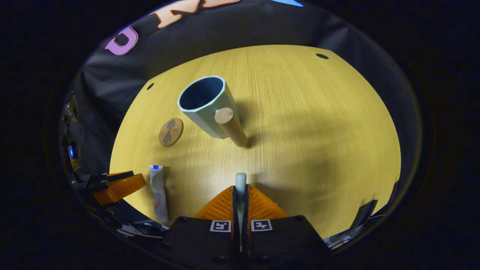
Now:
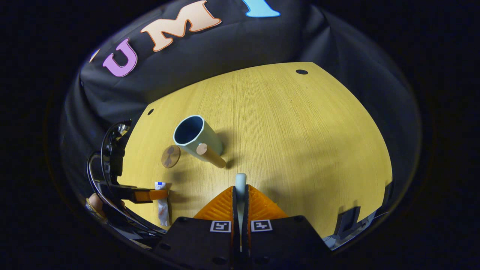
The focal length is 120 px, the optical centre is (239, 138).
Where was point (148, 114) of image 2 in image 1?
[148, 88]
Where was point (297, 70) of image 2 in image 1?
[317, 54]
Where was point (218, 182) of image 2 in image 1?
[233, 165]
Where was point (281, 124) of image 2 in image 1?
[310, 101]
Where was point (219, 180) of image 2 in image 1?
[236, 163]
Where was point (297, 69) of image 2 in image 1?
[317, 53]
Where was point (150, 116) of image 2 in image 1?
[150, 90]
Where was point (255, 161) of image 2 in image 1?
[283, 140]
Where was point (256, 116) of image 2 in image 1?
[280, 88]
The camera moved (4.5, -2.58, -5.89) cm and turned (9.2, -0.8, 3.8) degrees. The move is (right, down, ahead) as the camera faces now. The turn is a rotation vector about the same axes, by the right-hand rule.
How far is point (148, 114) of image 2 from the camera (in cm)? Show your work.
In image 1: (148, 88)
Lens distortion: too large to triangulate
Depth by eye ~ 58.7 cm
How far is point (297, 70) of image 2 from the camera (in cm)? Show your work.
In image 1: (317, 54)
Lens distortion: too large to triangulate
Depth by eye ~ 41.4 cm
